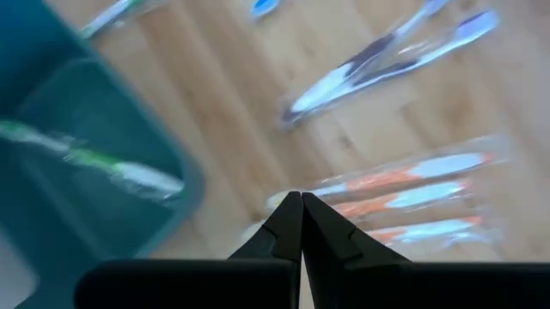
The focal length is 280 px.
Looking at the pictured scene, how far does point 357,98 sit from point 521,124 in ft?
0.44

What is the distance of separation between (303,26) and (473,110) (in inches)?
6.34

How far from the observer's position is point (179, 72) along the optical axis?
25.2 cm

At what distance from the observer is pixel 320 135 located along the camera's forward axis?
23.8 centimetres

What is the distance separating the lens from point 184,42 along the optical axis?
25.5cm

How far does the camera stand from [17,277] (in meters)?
0.19

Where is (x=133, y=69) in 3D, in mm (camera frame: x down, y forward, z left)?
(-78, 255, 130)

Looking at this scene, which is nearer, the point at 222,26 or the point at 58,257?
the point at 58,257

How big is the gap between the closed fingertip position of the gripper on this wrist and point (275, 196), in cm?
12.7

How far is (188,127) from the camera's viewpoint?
24.6cm

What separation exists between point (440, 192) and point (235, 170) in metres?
0.17

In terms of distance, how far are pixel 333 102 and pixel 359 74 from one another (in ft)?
0.11

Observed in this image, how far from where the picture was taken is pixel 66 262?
21.2 cm

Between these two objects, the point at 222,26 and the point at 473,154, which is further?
the point at 222,26

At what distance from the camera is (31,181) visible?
0.24 metres

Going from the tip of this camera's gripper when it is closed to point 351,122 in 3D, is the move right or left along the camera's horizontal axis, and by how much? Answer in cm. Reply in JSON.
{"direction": "right", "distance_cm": 5.4}

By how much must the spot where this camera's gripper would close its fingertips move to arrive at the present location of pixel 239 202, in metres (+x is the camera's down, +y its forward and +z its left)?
(0.021, 0.127, 0.041)

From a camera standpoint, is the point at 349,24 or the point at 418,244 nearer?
the point at 418,244

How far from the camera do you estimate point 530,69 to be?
0.763ft

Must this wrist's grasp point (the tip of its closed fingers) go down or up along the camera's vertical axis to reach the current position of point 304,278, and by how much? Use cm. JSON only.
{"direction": "down", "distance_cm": 8.2}

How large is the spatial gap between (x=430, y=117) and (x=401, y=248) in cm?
11.1

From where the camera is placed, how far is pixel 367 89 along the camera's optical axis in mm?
239

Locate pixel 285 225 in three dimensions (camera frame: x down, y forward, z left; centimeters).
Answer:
(1.9, 7.6, -0.3)

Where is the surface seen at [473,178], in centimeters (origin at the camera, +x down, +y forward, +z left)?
(1.9, 22.6, -16.2)

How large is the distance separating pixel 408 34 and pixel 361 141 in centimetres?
10.3
